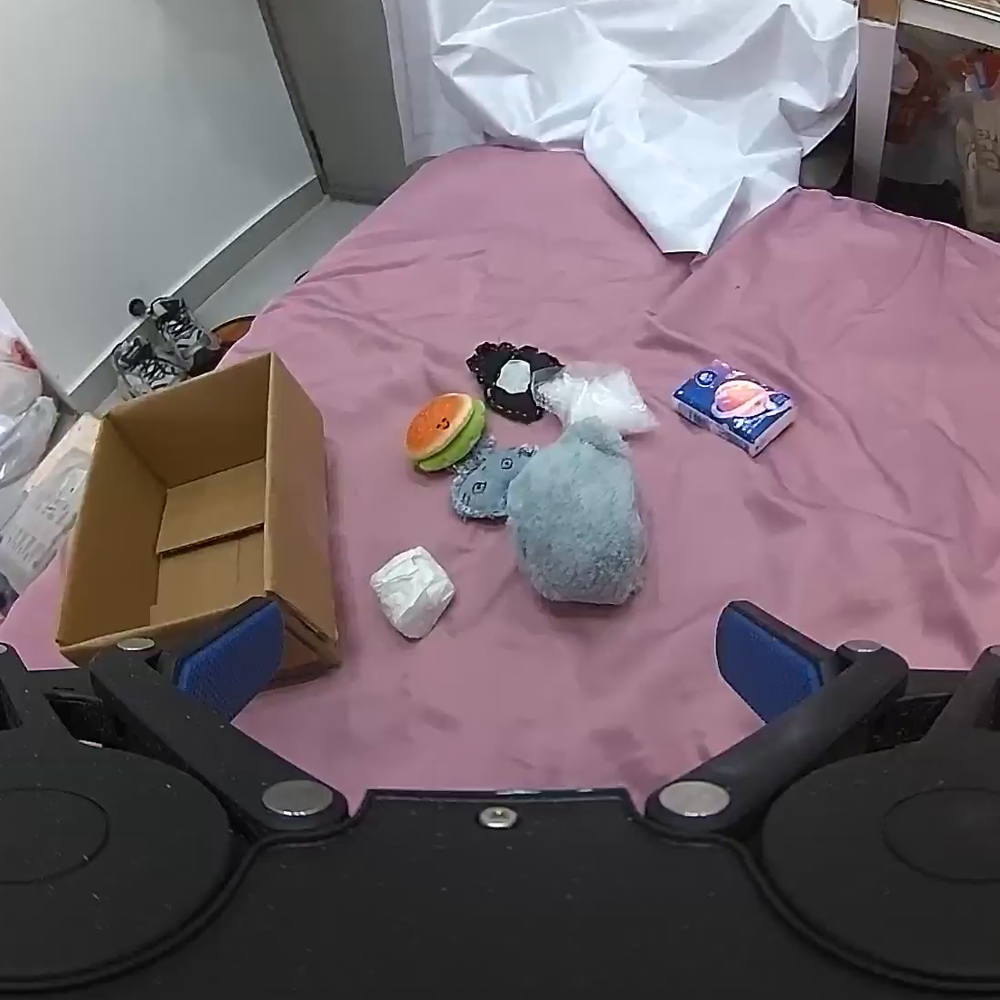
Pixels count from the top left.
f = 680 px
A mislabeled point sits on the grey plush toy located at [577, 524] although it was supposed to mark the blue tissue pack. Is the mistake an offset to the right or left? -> left
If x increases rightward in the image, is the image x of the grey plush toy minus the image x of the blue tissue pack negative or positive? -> negative
